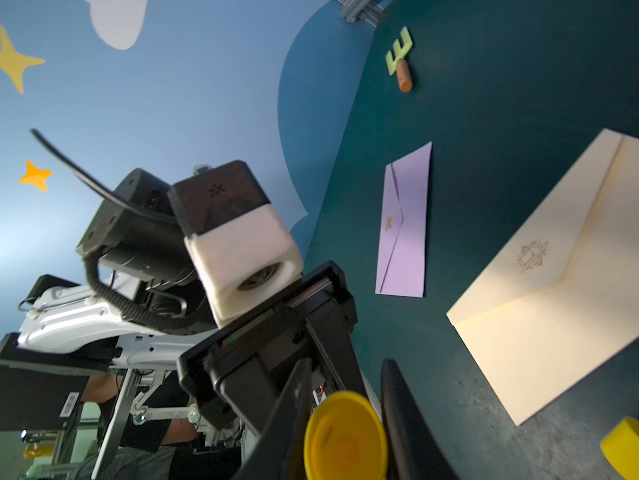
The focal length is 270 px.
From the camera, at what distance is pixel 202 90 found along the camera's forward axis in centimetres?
63.1

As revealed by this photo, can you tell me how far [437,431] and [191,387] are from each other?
27.1 cm

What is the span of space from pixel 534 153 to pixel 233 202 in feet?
0.993

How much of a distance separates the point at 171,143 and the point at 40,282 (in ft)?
1.308

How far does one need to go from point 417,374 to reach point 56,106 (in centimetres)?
80.2

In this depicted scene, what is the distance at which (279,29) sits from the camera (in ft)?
2.115

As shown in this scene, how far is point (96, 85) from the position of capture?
57.4 cm

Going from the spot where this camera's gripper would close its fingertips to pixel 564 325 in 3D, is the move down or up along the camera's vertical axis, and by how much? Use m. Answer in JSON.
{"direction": "down", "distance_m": 0.020}

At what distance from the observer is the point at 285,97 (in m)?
0.683

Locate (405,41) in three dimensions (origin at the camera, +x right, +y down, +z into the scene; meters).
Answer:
(0.182, -0.391, 0.533)

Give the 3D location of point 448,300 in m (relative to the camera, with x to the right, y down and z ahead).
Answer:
(0.157, 0.067, 0.317)

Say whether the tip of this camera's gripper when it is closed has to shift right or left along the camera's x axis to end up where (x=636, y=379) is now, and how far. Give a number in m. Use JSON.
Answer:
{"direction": "right", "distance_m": 0.201}

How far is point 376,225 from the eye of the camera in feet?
1.619

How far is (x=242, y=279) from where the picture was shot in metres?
0.102

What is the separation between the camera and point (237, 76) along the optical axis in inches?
25.40

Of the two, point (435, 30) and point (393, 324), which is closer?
point (393, 324)

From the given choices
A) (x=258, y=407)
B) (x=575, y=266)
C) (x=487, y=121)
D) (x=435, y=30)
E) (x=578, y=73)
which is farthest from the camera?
(x=435, y=30)

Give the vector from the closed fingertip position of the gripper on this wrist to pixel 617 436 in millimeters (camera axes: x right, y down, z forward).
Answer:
(174, 69, 65)

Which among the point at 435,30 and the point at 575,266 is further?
the point at 435,30

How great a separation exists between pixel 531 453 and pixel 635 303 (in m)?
0.136

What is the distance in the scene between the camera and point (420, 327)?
348 mm

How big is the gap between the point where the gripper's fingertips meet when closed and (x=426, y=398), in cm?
28.2

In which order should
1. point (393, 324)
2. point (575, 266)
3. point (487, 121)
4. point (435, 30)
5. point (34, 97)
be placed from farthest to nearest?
point (34, 97) > point (435, 30) > point (393, 324) > point (487, 121) > point (575, 266)

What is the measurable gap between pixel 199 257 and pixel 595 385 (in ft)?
0.908

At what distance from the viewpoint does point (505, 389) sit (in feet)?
0.792

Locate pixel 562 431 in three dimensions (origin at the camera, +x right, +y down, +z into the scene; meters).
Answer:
(0.187, 0.137, 0.201)

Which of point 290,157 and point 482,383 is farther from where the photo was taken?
point 290,157
